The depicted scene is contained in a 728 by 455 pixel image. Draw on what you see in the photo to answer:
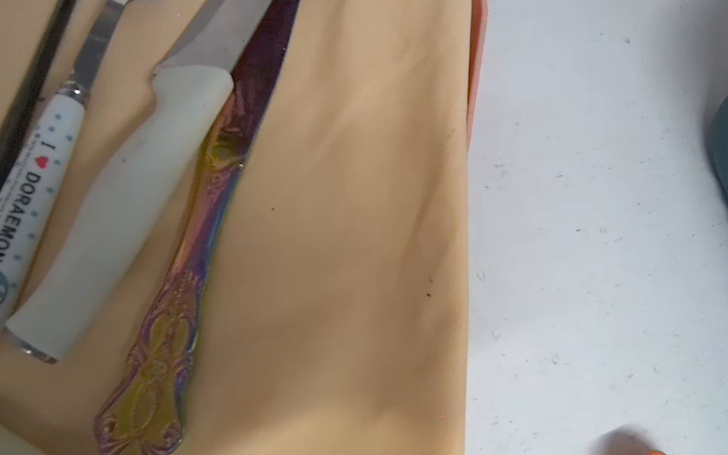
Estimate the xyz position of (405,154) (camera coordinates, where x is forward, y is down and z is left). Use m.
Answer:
(0.213, -0.027, -0.019)

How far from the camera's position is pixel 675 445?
0.214m

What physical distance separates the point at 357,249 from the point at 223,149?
0.199 feet

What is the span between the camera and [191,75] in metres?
0.206

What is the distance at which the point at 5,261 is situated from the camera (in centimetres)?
17.7

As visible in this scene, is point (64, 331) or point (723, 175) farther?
point (723, 175)

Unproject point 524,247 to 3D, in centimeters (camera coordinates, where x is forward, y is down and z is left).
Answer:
(22.9, 0.9, -7.7)

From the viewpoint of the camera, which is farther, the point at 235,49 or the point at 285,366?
the point at 235,49

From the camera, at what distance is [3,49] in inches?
8.17

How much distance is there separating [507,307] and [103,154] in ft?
0.544

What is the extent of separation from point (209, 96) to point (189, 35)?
30mm

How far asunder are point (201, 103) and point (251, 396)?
0.101 m

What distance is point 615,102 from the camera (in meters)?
0.264

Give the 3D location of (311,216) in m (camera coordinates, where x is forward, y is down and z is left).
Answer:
(0.208, -0.003, 0.019)

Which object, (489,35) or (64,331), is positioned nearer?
(64,331)

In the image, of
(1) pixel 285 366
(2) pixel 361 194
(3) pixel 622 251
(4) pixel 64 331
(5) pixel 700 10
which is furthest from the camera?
(5) pixel 700 10

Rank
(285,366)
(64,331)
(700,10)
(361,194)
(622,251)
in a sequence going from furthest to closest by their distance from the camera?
(700,10)
(622,251)
(361,194)
(285,366)
(64,331)

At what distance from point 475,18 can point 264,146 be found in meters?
0.114

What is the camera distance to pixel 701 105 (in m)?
0.277

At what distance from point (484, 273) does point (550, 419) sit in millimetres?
69

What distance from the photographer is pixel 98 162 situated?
19.9 centimetres

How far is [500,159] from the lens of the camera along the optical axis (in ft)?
0.786

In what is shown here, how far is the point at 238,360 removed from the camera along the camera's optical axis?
0.188 meters
